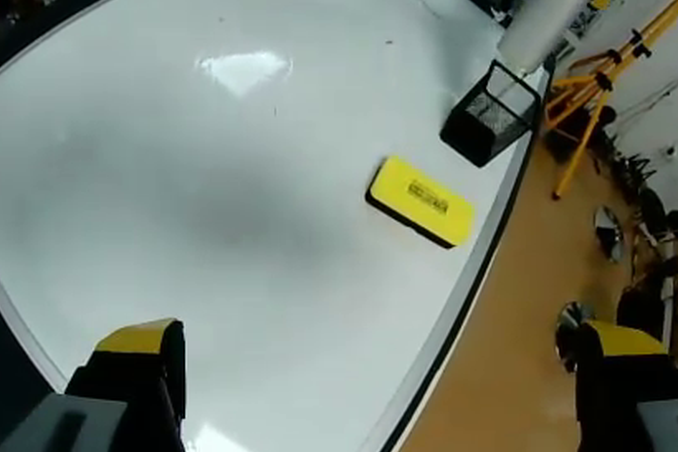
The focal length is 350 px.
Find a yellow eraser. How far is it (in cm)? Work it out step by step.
Position in the image: (402, 192)
Opposite edges: (375, 175), (469, 231)
Size in the image = sqrt((469 - 375)^2 + (231 - 175)^2) = 109 px
Real size ≈ 11.1 cm
Depth = focal length * real size / size in the image = 350 * 11.1 / 109 = 35.6 cm
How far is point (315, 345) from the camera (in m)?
0.259
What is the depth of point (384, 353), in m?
0.278
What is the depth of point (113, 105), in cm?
27.2
